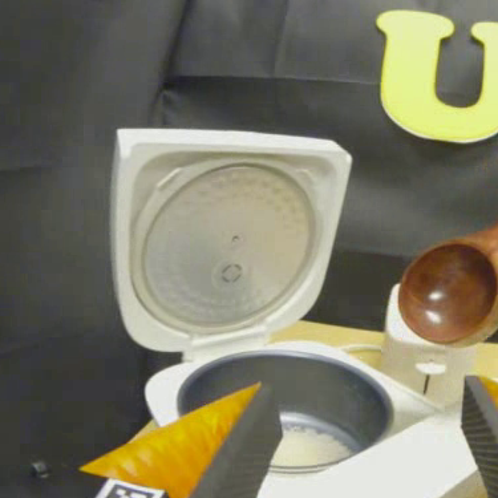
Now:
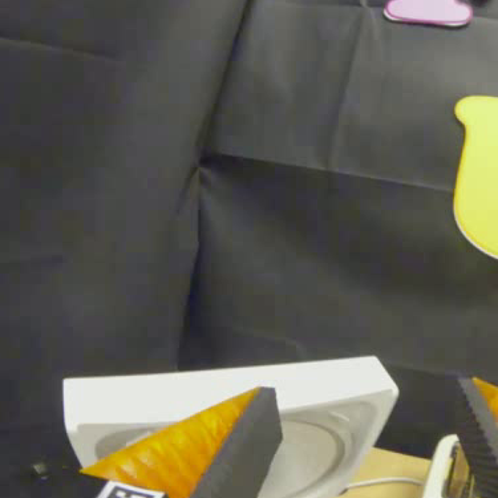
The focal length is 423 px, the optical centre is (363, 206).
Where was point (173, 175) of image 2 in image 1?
[143, 94]
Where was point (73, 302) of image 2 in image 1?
[60, 205]
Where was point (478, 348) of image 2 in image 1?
[414, 219]
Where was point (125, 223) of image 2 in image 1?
[105, 133]
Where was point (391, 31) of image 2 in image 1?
out of view
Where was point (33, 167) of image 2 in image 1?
[31, 82]
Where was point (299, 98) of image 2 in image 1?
[248, 26]
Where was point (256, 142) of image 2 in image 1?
[213, 63]
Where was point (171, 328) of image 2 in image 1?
hidden
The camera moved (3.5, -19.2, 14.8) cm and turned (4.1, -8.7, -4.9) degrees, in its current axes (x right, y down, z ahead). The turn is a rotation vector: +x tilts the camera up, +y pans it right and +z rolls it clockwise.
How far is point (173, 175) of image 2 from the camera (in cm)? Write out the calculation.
In image 1: (143, 94)
Lens distortion: too large to triangulate
Estimated depth ≈ 77.9 cm
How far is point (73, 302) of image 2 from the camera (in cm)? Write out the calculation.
In image 1: (60, 205)
Lens distortion: too large to triangulate
Estimated depth ≈ 62.0 cm
